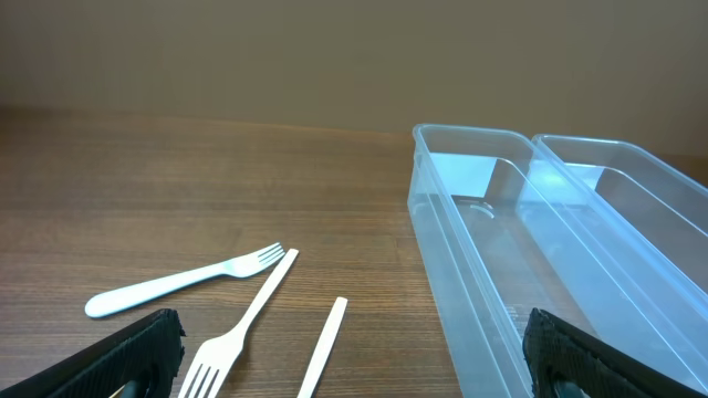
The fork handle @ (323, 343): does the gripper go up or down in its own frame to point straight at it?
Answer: Down
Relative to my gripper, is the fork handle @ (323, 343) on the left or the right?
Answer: Left
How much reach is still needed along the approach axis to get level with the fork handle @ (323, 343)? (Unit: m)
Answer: 0.127 m
